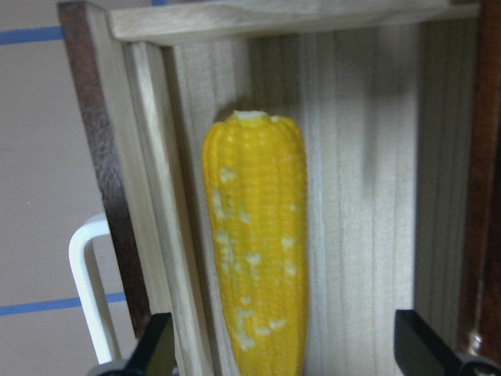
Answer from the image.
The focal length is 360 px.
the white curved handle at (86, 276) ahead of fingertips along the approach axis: 1.5 centimetres.
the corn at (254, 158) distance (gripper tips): 7.2 centimetres.
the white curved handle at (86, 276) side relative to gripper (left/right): Left.
